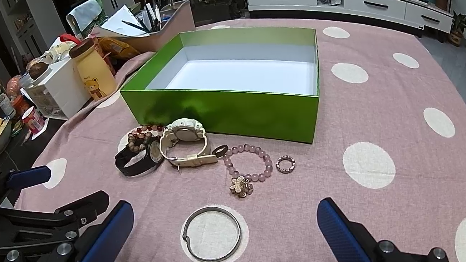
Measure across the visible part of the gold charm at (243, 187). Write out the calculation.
Real span ≈ 2.6 cm
Opposite edges: (231, 181), (252, 192)
Apparent span = √((252 − 231)² + (192 − 181)²) = 24 px
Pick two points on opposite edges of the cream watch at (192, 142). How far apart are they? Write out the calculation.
Real span ≈ 6.0 cm
Opposite edges: (172, 165), (204, 129)
Apparent span = √((204 − 172)² + (165 − 129)²) = 48 px
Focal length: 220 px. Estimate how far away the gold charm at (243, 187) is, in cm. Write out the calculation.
Distance = focal length × real span / apparent span = 220 × 2.6 / 24 = 23.8 cm
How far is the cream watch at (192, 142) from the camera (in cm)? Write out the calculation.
Distance = focal length × real span / apparent span = 220 × 6.0 / 48 = 27.5 cm
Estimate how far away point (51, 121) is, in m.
0.454
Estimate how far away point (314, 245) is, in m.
0.181
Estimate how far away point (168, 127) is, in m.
0.280
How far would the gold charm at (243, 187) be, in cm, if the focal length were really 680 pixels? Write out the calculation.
Distance = focal length × real span / apparent span = 680 × 2.6 / 24 = 73.7 cm
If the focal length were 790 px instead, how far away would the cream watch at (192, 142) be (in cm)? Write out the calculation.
Distance = focal length × real span / apparent span = 790 × 6.0 / 48 = 98.8 cm
